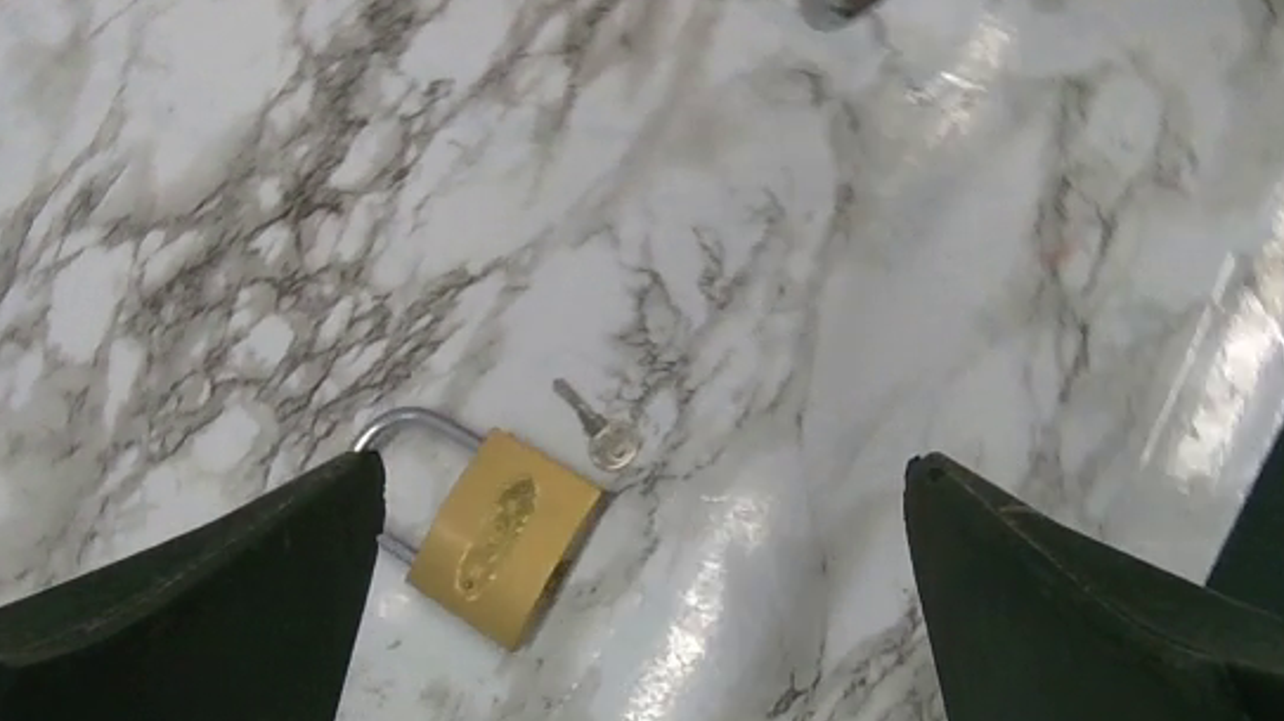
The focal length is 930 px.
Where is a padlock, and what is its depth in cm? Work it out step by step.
Location: (516, 518)
Edge pixels: (415, 585), (506, 433)
Apparent size = √((506 - 415)² + (585 - 433)²) = 177 px
Real size ≈ 6.5 cm
Depth = focal length × real size / apparent size = 930 × 6.5 / 177 = 34.2 cm
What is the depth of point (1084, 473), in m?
0.319
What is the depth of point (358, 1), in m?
0.424
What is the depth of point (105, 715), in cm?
8.0
